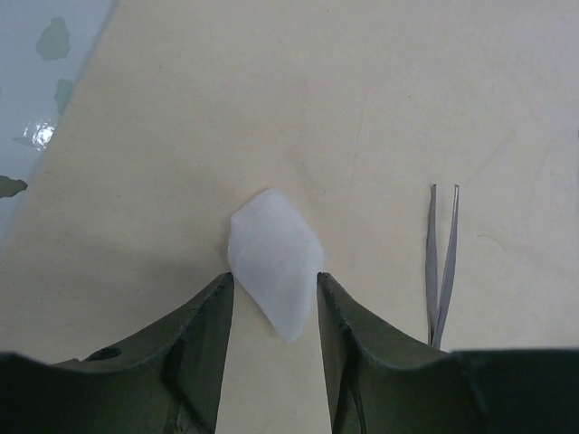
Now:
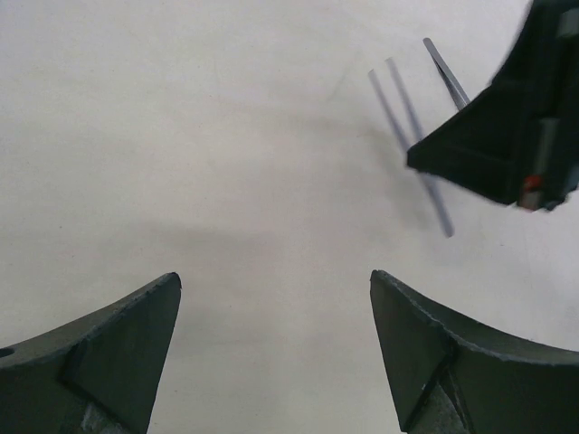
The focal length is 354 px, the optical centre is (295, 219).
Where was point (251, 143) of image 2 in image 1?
[371, 221]
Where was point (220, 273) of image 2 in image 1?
[294, 373]
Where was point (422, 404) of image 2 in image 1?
on the gripper
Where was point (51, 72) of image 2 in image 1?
[174, 74]
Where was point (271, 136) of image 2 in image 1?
[394, 218]
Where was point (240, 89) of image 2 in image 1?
[379, 150]
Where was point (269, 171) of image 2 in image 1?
[379, 260]
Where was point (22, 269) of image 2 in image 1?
[81, 331]
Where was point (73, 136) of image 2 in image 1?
[179, 169]
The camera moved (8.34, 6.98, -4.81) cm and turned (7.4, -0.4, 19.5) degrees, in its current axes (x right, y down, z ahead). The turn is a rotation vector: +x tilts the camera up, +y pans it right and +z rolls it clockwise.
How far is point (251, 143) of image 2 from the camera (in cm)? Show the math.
Match in image 1: (371, 221)
Lens distortion: small
Without the rotation = (371, 221) rotated by (-7.4, 0.4, -19.5) degrees = (378, 240)
Shift in x = 378 - 251 = 127 px
Pixels from centre = 378 - 295 = 83 px
Depth = (focal length × move right - pixels from centre × move ahead) / shift = (354 × 8.34 - 83 × (-4.81)) / 127 = (2952.36 - (-399.23)) / 127 = 3351.59 / 127 = 26.4 cm
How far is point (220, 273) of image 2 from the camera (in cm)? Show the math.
Match in image 1: (294, 373)
Lens distortion: small
Without the rotation = (294, 373) rotated by (-7.4, 0.4, -19.5) degrees = (359, 420)
Shift in y = 420 - 273 = 147 px
Pixels from centre = 420 - 219 = 201 px
Depth = (focal length × move down - pixels from centre × move ahead) / shift = (354 × 6.98 - 201 × (-4.81)) / 147 = (2470.92 - (-966.81)) / 147 = 3437.73 / 147 = 23.4 cm
